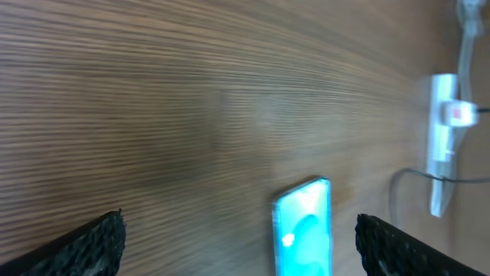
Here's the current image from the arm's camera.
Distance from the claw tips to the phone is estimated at 11.8 centimetres.
